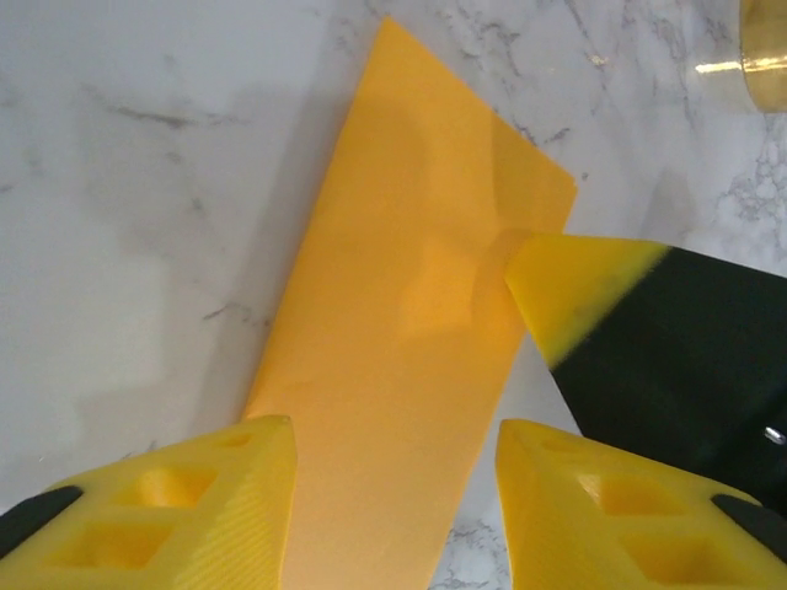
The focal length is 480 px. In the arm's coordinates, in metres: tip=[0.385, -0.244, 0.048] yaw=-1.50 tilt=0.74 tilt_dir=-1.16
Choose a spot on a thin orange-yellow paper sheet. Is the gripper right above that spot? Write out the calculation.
Thin orange-yellow paper sheet: at (397, 332)
Going straight down, the gripper lands at: (306, 379)
Error right in the image ≈ 0.029 m
Error up in the image ≈ 0.006 m
Image right, in the arm's axes = (cos(yaw), sin(yaw)) = (cos(-1.50), sin(-1.50)) = (0.071, -0.997)
Image up, in the arm's axes = (-sin(yaw), cos(yaw)) = (0.997, 0.071)
Move = error right × image right + error up × image up = 0.029 × (0.071, -0.997) + 0.006 × (0.997, 0.071) = (0.008, -0.028) m
Target = tip + move = (0.385, -0.244) + (0.008, -0.028) = (0.393, -0.272) m
Distance to move = √(0.008² + (-0.028)²) = 0.029 m
Lined up (within 0.02 m)? 0.029 ≥ 0.02, so no
